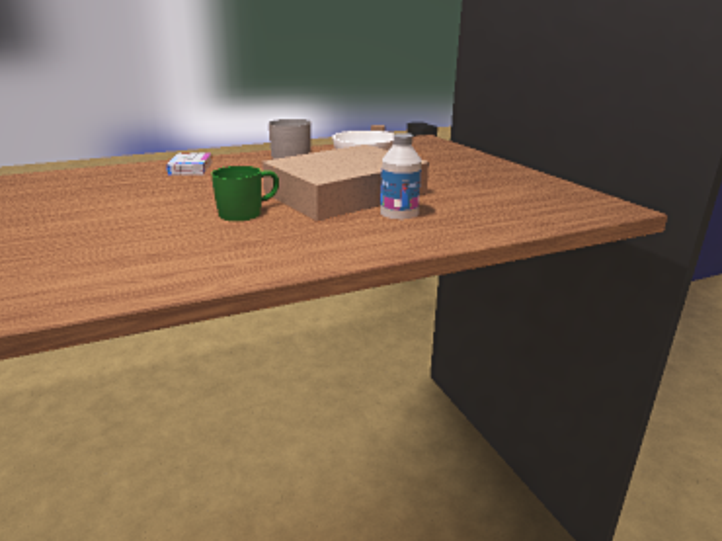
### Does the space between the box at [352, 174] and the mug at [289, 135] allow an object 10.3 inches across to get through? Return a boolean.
false

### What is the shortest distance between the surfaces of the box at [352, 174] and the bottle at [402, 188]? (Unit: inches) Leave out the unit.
0.5

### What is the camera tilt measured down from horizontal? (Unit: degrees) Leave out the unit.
26

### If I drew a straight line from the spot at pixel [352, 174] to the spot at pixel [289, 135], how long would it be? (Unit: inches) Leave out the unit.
12.1

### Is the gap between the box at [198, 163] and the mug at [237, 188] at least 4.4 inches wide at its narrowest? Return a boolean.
true

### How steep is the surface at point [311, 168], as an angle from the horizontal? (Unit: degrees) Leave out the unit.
1

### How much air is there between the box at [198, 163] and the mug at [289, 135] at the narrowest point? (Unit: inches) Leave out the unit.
5.5

